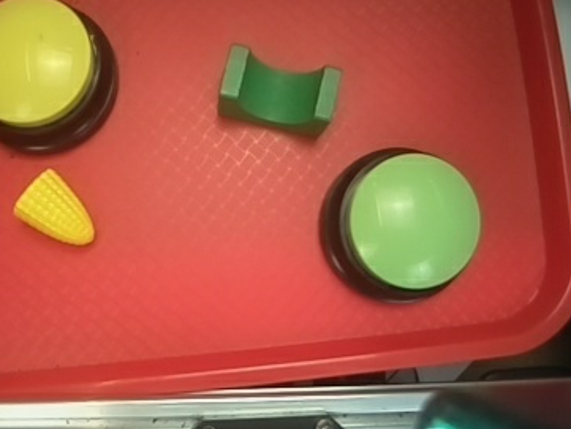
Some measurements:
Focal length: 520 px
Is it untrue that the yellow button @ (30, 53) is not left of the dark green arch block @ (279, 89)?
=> Yes
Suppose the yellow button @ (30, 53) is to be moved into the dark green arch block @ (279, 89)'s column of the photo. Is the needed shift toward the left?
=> No
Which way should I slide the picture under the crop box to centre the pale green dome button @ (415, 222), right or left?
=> Left
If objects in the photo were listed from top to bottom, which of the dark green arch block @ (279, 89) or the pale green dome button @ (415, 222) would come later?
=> The pale green dome button
